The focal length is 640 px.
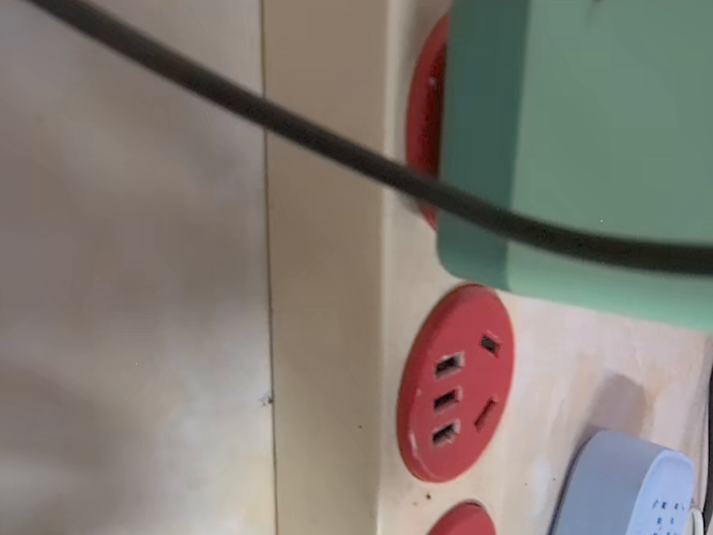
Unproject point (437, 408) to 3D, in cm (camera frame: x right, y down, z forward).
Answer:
(1.5, 2.5, 11.7)

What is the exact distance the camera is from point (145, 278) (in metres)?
0.10

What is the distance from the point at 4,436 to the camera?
0.292ft

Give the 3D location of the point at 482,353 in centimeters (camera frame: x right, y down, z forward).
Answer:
(2.5, 1.6, 12.3)

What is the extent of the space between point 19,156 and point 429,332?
0.07 metres

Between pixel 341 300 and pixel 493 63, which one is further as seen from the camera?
pixel 341 300

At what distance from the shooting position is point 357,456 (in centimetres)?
11.3

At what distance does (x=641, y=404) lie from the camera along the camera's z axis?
1.040 feet

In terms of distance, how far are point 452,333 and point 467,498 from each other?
0.136 ft

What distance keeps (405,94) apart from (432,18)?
0.038ft

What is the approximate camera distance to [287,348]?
0.396ft

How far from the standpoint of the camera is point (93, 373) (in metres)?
0.10

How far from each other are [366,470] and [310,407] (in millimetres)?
16

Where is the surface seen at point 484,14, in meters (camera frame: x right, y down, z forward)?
(0.017, -0.030, 0.087)

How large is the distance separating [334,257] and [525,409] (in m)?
0.13

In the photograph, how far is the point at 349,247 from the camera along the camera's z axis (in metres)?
0.11

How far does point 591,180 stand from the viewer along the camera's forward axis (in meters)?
0.08

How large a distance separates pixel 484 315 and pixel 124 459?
6.9 centimetres

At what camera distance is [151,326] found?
0.341 ft
